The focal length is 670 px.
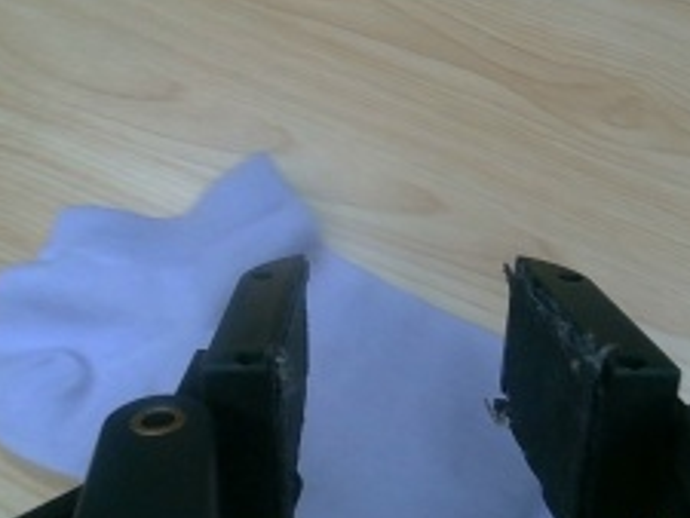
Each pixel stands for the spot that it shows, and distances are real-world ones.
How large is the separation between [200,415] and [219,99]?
0.527ft

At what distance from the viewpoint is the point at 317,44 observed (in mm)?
226

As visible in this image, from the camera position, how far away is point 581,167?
20.3cm

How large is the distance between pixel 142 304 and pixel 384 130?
0.090m

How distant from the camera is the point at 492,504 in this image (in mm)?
159

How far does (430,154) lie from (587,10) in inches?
3.25

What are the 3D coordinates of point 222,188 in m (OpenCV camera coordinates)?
(-0.035, -0.020, 0.192)

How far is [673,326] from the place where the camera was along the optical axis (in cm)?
17.9

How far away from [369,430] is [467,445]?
2.5cm

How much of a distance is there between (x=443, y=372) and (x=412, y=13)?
0.128 metres

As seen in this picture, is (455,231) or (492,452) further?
(455,231)

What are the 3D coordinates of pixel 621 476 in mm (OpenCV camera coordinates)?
(31, 24, 73)

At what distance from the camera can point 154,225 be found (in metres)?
0.193

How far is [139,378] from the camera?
0.570ft

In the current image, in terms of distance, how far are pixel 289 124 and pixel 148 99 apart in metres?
0.047

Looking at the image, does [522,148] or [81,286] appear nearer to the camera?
[81,286]

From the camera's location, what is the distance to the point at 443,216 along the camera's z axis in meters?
0.195

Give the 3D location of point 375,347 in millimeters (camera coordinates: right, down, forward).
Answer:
(8, 24, 177)

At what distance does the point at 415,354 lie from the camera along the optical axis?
177 millimetres

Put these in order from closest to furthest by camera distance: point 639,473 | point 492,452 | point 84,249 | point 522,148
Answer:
1. point 639,473
2. point 492,452
3. point 84,249
4. point 522,148

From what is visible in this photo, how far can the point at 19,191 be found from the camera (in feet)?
0.657

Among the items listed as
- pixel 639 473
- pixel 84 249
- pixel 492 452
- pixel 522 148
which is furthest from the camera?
pixel 522 148

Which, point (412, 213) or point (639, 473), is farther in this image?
point (412, 213)
